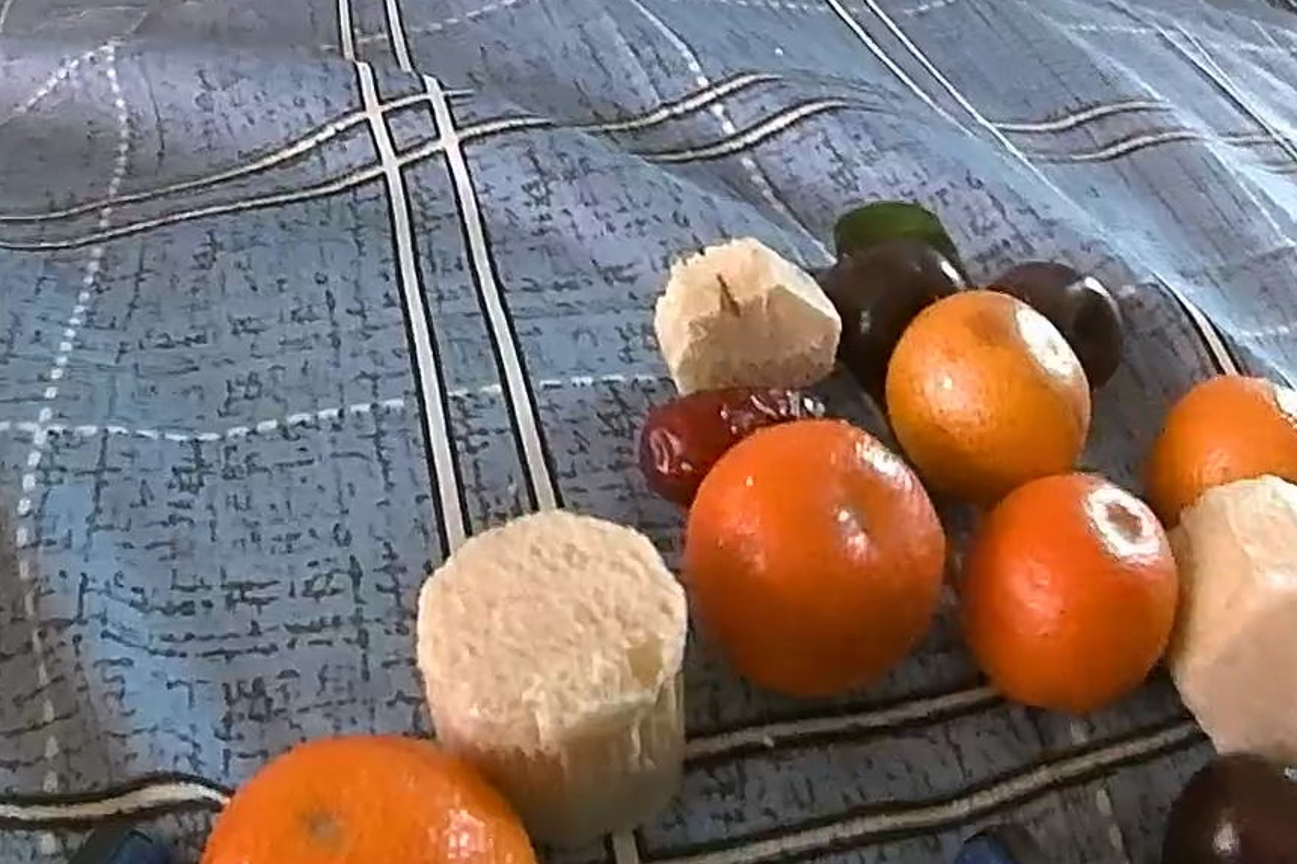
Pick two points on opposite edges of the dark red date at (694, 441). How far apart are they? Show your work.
Actual span: about 2.4 cm
Edges: (643, 476), (774, 389)
Apparent span = sqrt((774 - 643)^2 + (476 - 389)^2) = 157 px
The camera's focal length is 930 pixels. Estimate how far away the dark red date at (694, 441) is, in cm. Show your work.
Depth = focal length * actual span / apparent span = 930 * 2.4 / 157 = 14.2 cm
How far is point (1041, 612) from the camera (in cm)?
11.0
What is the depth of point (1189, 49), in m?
0.265
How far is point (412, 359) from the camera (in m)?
0.163
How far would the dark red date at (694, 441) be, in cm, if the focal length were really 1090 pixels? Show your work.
Depth = focal length * actual span / apparent span = 1090 * 2.4 / 157 = 16.7 cm
